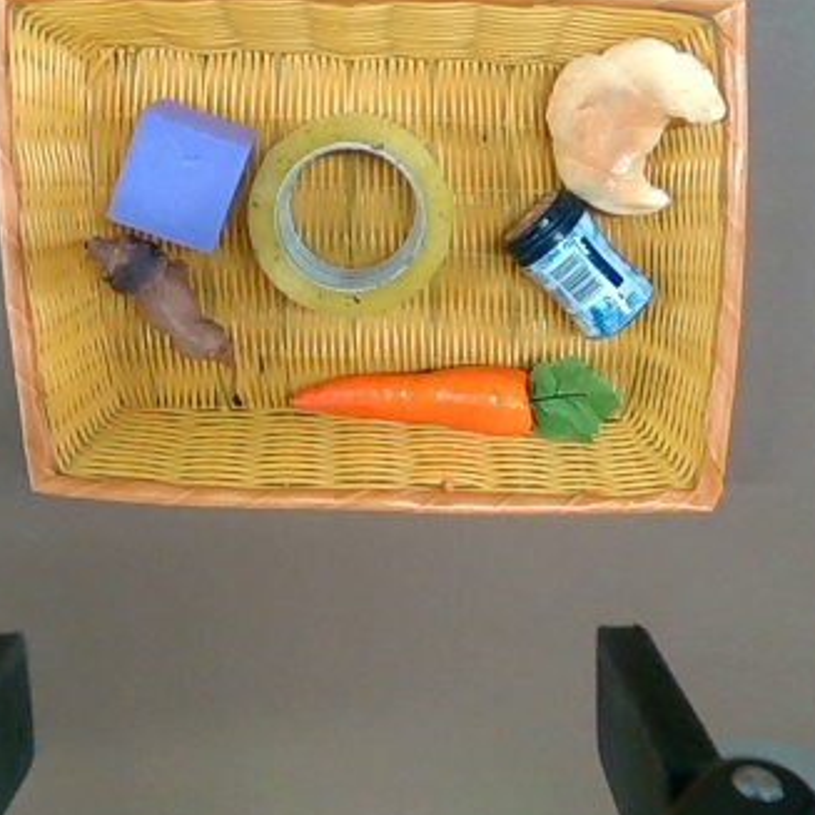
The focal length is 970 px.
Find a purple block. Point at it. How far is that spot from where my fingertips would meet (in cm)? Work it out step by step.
Where the fingertips would meet: at (316, 644), depth: about 16.4 cm
Purple block: at (188, 153), depth: about 50.7 cm
Forward = object depth - fingertip depth = 50.7 - 16.4 = 34.3 cm
Right of the fingertips: about -9.0 cm
Down from the fingertips: about -13.3 cm
Straight-line distance = sqrt(forward^2 + right^2 + down^2) = sqrt(34.3^2 + (-9.0)^2 + (-13.3)^2) = 37.9 cm
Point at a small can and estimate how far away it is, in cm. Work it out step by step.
Location: (559, 245)
Opposite edges: (528, 211), (632, 319)
Apparent size = sqrt((632 - 528)^2 + (319 - 211)^2) = 150 px
Real size: about 8.3 cm
Distance = focal length * real size / apparent size = 970 * 8.3 / 150 = 53.7 cm
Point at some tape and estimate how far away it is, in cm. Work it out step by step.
Location: (315, 282)
Opposite edges: (250, 214), (454, 214)
Apparent size = 454 - 250 = 204 px
Real size: about 11.3 cm
Distance = focal length * real size / apparent size = 970 * 11.3 / 204 = 53.7 cm
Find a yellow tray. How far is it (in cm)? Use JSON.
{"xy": [128, 419], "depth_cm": 58.6}
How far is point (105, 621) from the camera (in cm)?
62.7
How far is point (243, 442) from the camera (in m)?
0.57
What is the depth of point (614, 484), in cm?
55.2
